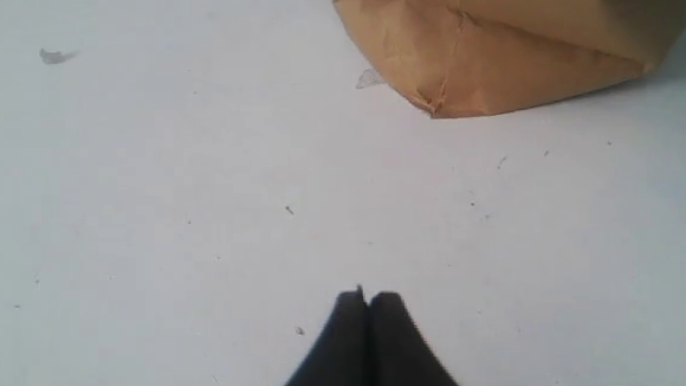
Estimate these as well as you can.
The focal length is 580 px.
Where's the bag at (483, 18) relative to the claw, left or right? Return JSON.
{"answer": "right"}
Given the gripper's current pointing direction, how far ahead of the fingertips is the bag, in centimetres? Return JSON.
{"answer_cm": 23.3}
